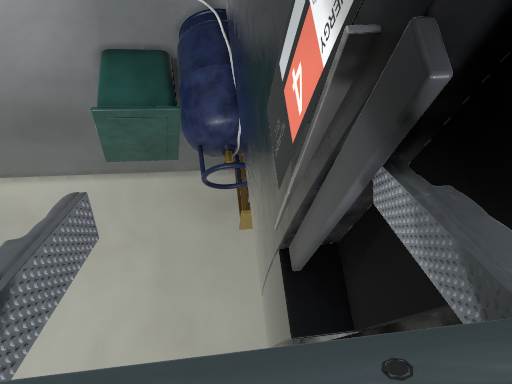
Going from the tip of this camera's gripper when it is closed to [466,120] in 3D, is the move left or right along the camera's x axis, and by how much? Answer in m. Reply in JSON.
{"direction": "right", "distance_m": 0.097}

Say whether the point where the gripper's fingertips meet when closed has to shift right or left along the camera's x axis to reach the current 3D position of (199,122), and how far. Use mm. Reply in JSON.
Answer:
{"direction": "left", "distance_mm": 170}

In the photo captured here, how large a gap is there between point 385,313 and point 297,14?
194 millimetres

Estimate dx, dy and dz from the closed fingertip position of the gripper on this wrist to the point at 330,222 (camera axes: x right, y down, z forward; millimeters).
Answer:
(52, 14, 41)

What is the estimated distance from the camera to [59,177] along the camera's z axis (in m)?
2.674

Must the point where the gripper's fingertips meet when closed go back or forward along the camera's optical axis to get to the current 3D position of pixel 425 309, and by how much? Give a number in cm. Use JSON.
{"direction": "forward", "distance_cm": 2.8}

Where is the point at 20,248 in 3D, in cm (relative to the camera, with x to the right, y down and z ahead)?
(-7.9, 1.9, 15.2)

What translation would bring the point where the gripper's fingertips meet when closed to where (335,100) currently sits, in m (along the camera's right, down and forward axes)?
(0.046, -0.043, -0.007)

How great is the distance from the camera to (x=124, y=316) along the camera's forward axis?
2453mm

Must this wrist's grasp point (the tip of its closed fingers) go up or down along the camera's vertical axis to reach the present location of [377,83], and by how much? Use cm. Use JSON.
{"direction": "up", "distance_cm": 4.1}

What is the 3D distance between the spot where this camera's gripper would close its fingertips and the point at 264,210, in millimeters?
255

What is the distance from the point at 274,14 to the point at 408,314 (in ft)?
0.725

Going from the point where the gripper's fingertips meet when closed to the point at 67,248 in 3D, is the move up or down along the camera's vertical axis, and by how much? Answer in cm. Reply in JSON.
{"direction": "down", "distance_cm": 1.9}

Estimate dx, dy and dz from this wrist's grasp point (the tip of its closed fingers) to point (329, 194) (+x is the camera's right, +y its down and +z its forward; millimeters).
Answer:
(49, -1, 30)

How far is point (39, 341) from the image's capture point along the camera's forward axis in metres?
2.335

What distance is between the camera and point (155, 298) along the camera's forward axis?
8.256 ft

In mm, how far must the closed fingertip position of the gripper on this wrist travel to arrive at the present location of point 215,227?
2543

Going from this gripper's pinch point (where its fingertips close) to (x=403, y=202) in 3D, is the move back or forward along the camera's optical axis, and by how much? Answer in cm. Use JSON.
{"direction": "back", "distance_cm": 4.0}

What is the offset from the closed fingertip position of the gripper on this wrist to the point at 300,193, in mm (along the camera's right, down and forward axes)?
(39, -2, 79)

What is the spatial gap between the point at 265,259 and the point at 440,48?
0.391m
